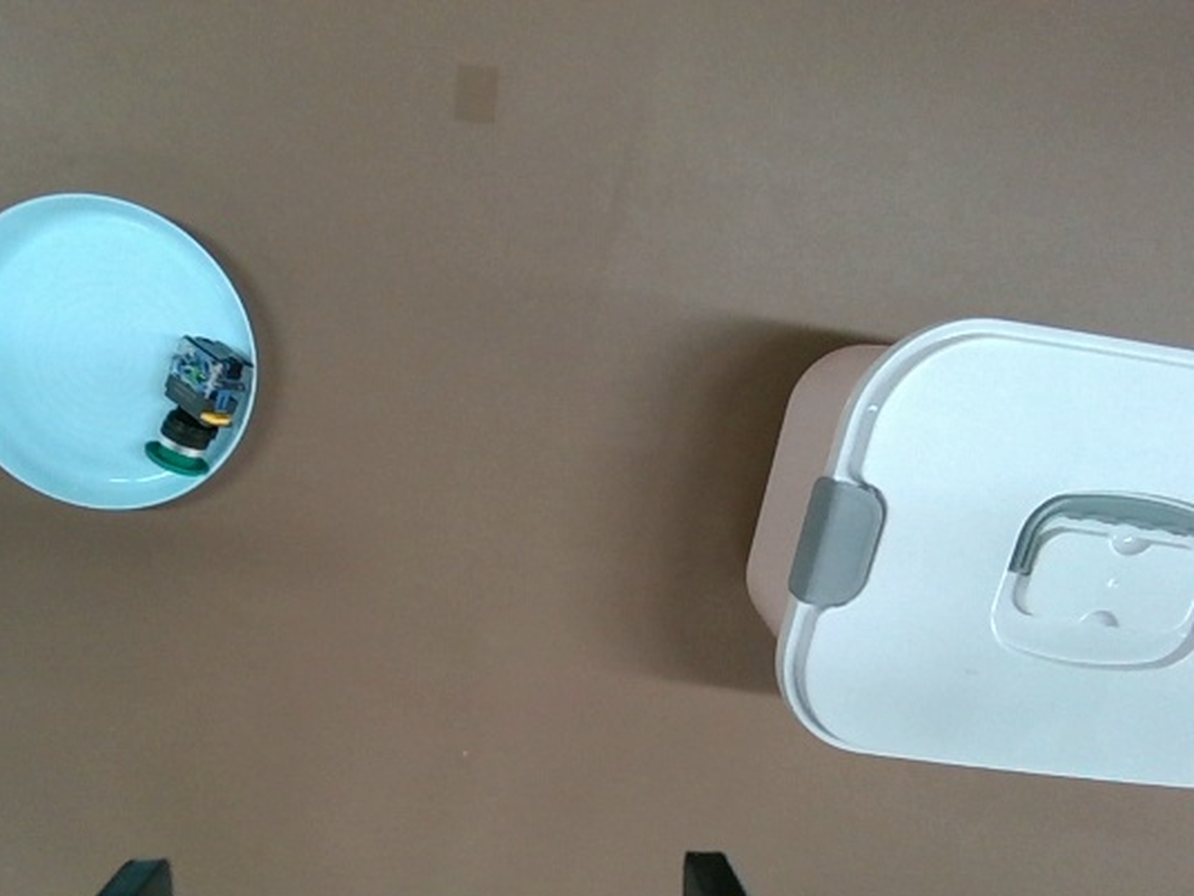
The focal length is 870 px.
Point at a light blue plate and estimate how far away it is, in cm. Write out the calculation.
Position in the image: (67, 302)
Edges: (29, 484), (146, 209)
Apparent size = √((146 - 29)² + (484 - 209)²) = 299 px
Physical size ≈ 18.2 cm
Distance = focal length × physical size / apparent size = 870 × 18.2 / 299 = 53.0 cm
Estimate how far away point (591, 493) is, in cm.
57.6
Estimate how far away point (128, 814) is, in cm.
62.9
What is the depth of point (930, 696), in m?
0.460
